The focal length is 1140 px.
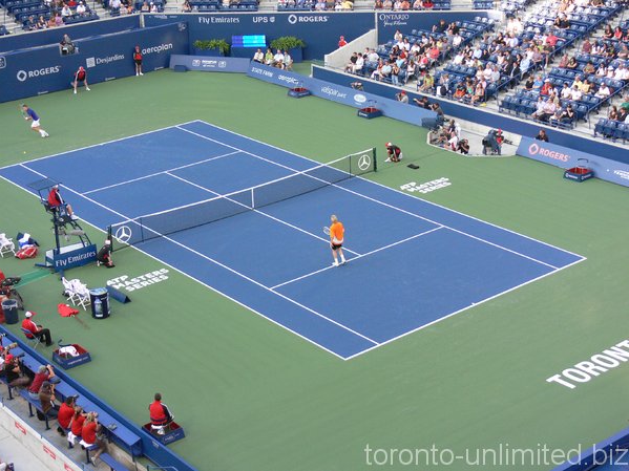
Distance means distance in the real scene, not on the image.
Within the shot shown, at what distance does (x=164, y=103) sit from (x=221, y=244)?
17.9m

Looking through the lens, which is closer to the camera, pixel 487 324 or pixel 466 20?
pixel 487 324

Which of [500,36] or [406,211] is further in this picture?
[500,36]

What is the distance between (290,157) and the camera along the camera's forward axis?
4691cm

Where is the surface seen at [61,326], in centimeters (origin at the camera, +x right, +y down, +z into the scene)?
(-744, 268, 3356)

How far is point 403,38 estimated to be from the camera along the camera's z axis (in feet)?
189

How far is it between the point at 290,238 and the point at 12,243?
9.41 metres

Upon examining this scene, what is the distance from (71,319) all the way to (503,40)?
92.3 ft

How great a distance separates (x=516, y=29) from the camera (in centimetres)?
5482

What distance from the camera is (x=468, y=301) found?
113 ft

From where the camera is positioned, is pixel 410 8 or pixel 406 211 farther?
pixel 410 8

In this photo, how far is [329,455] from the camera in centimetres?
2688

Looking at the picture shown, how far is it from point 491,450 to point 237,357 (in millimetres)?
7944

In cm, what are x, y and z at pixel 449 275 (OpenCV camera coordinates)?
(429, 126, 3616)

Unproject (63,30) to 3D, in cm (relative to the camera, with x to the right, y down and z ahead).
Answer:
(-1297, -1058, 5903)

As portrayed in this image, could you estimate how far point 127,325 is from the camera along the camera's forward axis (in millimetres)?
33591

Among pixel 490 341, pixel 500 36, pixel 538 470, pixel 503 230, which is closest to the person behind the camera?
pixel 538 470

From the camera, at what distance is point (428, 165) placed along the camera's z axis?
45.8 metres

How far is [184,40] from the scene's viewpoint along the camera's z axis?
61.5m

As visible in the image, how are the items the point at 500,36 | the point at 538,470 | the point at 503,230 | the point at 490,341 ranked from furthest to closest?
the point at 500,36 → the point at 503,230 → the point at 490,341 → the point at 538,470

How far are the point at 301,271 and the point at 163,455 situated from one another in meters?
11.8

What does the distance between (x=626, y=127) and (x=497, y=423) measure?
2081 cm

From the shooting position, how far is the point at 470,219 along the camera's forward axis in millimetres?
40440
